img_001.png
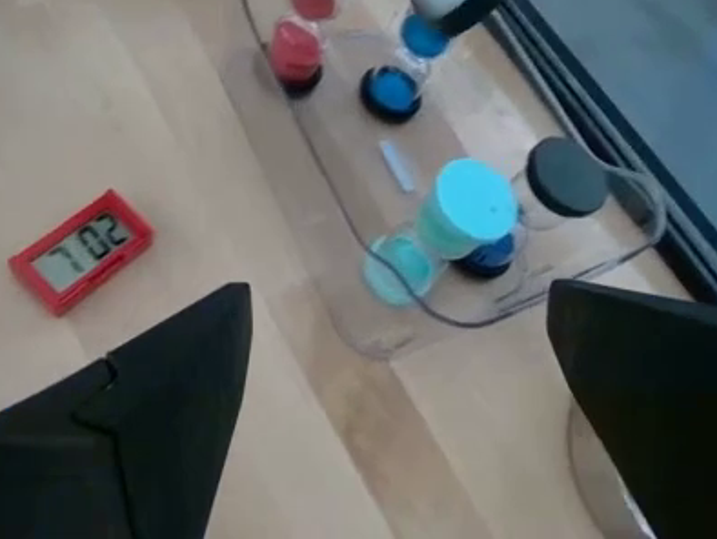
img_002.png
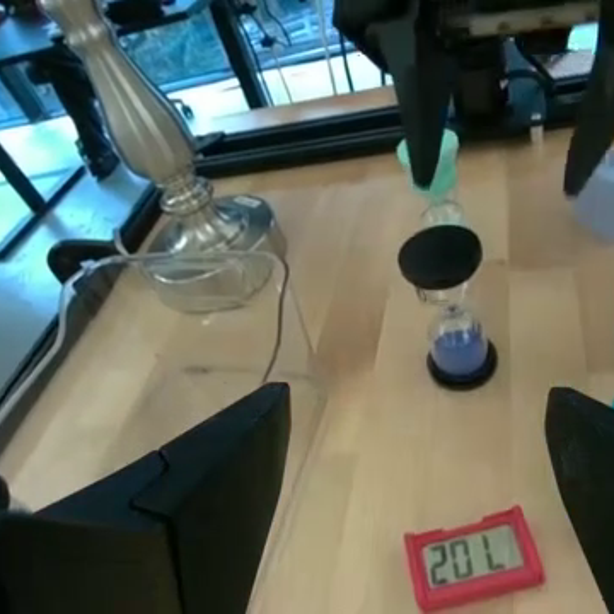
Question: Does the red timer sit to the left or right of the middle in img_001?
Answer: left

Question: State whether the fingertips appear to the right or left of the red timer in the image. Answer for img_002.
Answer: left

